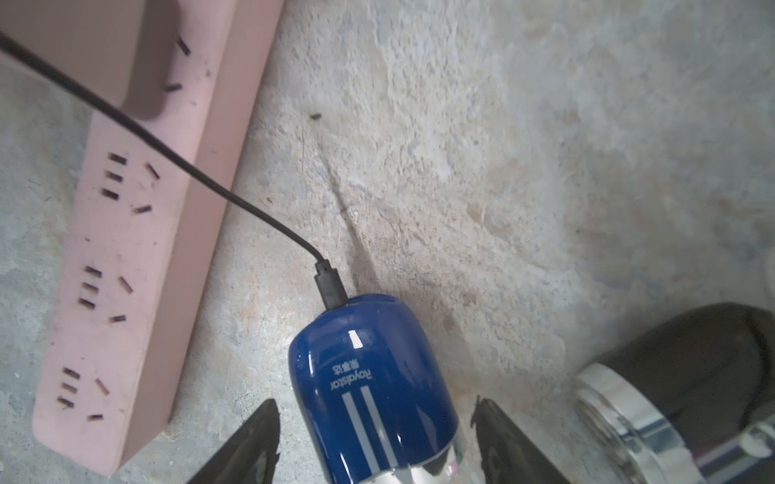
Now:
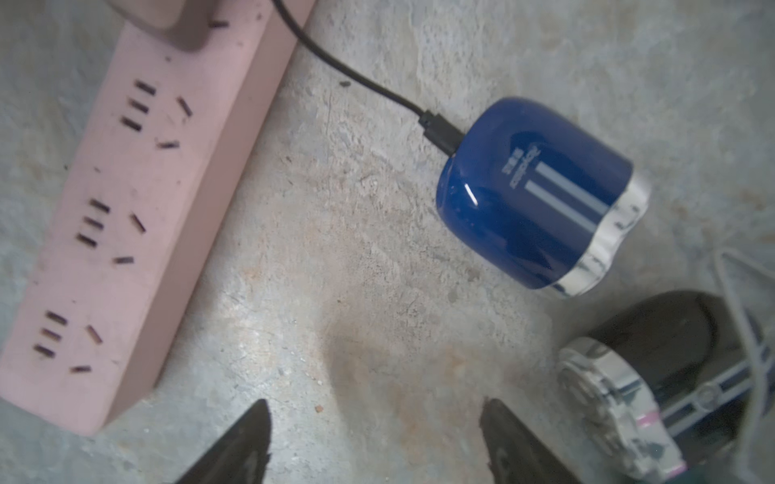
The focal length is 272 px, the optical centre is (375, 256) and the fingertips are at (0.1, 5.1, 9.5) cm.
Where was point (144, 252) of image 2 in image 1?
[133, 310]
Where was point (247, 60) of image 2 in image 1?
[202, 118]
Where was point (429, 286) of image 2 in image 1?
[422, 314]
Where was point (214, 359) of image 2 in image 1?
[221, 396]
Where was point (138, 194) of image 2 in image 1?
[122, 258]
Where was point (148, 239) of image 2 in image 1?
[135, 298]
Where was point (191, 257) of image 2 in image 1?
[183, 307]
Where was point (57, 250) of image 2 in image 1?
[65, 313]
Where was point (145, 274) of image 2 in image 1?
[136, 330]
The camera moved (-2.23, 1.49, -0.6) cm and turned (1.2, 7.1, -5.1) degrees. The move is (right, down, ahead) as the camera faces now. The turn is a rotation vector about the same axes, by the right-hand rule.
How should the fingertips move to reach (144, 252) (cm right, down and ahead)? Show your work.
Match in image 1: (133, 310)
Lens distortion: small
Without the rotation = (133, 310) rotated by (-1.2, -7.1, 5.1) degrees = (59, 297)
Parallax in x = 59 - 144 = -85 px
Pixels from centre = 59 - 375 = -316 px
Depth = (focal length * move right - pixels from centre * move ahead) / parallax = (272 * (-2.23) - (-316) * (-0.6)) / (-85) = (-606.56 - 189.6) / (-85) = -796.16 / (-85) = 9.4 cm
Right of the camera = (x - centre x) * depth / focal length = (144 - 375) * 9.4 / 272 = -8.0 cm
Down from the camera = (y - centre y) * depth / focal length = (252 - 256) * 9.4 / 272 = -0.1 cm
Offset = (right, down, depth) - fingertips = (-8.0, -0.1, 9.4) - (0.1, 5.1, 9.5) = (-8.1, -5.2, -0.1) cm
If I closed now, would that point be between the fingertips? no
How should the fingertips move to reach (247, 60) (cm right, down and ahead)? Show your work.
Match in image 1: (202, 118)
Lens distortion: small
Without the rotation = (202, 118) rotated by (-1.2, -7.1, 5.1) degrees = (167, 96)
Parallax in x = 167 - 247 = -80 px
Pixels from centre = 167 - 375 = -208 px
Depth = (focal length * move right - pixels from centre * move ahead) / parallax = (272 * (-2.23) - (-208) * (-0.6)) / (-80) = (-606.56 - 124.8) / (-80) = -731.36 / (-80) = 9.1 cm
Right of the camera ~ -4.3 cm
Down from the camera ~ -6.2 cm
Offset = (right, down, depth) - fingertips = (-4.3, -6.2, 9.1) - (0.1, 5.1, 9.5) = (-4.4, -11.3, -0.4) cm
If I closed now, would that point be between the fingertips? no
